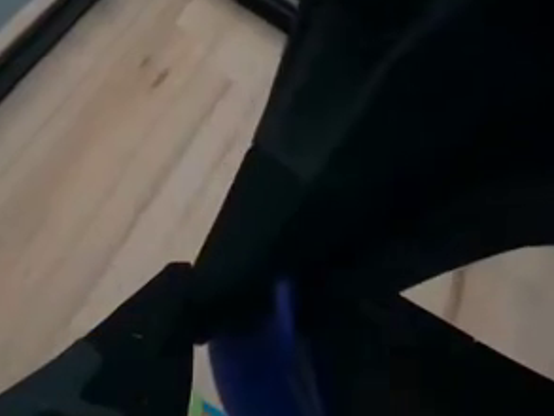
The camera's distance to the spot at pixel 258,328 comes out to 11 centimetres.
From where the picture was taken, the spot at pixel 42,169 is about 42 centimetres away.
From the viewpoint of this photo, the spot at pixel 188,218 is 46 centimetres away.
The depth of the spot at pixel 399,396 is 8 centimetres.
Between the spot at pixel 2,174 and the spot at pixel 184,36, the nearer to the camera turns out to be the spot at pixel 2,174.
